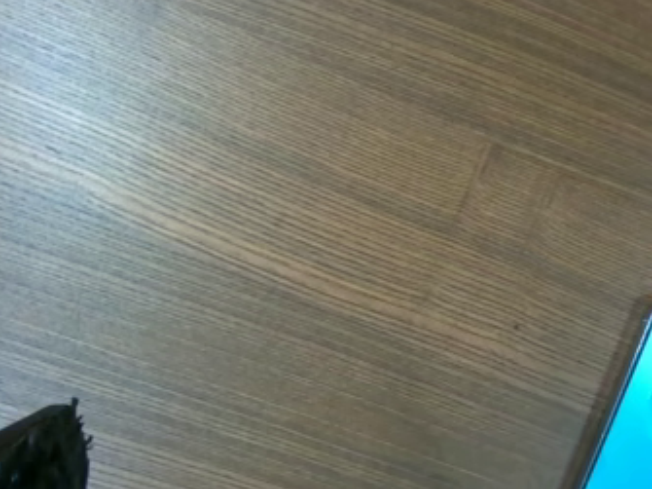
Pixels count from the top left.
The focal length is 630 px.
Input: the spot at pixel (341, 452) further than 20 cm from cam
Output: yes
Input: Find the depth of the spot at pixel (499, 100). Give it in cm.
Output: The depth of the spot at pixel (499, 100) is 29.7 cm.
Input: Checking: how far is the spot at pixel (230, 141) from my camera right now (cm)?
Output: The distance between the camera and the spot at pixel (230, 141) comes out to 29.6 cm.
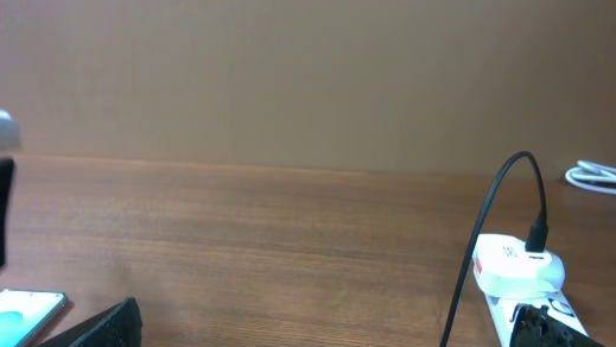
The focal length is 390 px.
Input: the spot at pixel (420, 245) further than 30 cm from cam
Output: yes
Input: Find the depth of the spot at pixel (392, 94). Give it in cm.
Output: The depth of the spot at pixel (392, 94) is 58.0 cm.
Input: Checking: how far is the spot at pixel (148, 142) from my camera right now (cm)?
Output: The distance between the camera and the spot at pixel (148, 142) comes out to 67.4 cm.
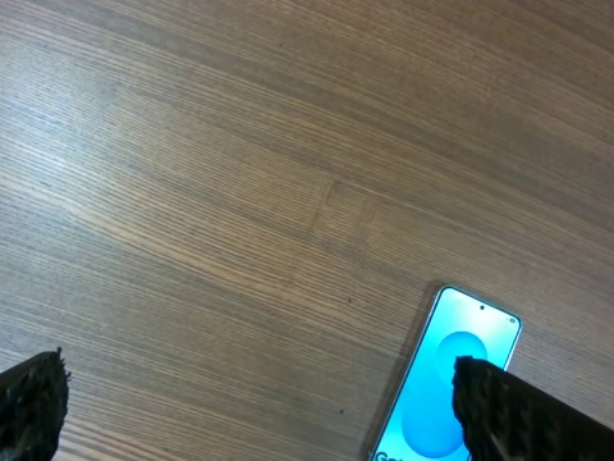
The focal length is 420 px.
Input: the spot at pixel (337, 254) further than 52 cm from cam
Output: no
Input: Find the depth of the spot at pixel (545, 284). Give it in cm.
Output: The depth of the spot at pixel (545, 284) is 34.1 cm.
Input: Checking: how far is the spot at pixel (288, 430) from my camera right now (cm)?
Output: The distance between the camera and the spot at pixel (288, 430) comes out to 29.3 cm.
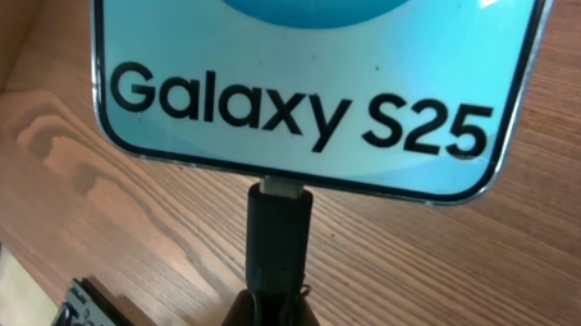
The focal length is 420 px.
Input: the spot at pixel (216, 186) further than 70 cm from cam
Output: no
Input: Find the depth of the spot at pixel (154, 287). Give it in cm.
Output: The depth of the spot at pixel (154, 287) is 46.2 cm.
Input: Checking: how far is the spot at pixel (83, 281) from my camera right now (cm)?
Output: The distance between the camera and the spot at pixel (83, 281) comes out to 50.5 cm.
